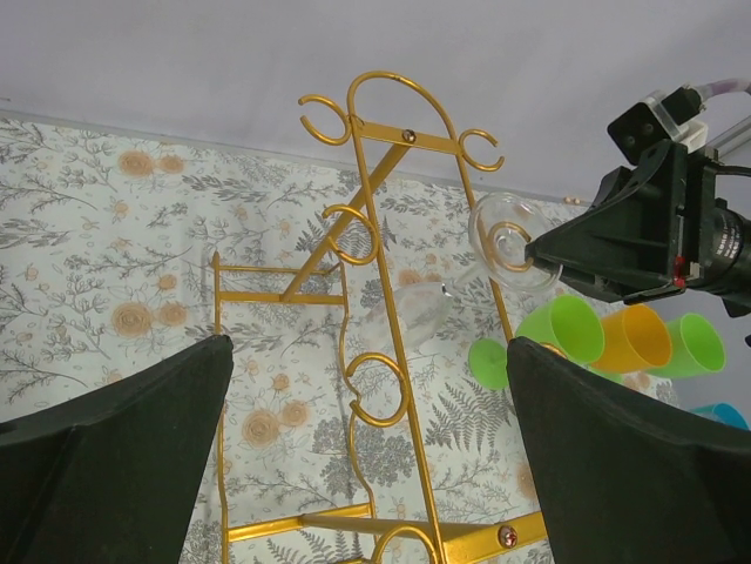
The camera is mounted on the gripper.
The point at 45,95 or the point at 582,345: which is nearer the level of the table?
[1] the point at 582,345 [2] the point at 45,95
[2] the point at 45,95

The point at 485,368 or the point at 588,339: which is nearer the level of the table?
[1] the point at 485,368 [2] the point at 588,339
[1] the point at 485,368

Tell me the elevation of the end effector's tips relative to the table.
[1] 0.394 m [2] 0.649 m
[1] 0.394 m

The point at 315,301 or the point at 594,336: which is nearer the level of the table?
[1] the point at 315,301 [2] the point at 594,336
[1] the point at 315,301

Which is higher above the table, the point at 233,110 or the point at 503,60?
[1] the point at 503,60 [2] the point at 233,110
[1] the point at 503,60

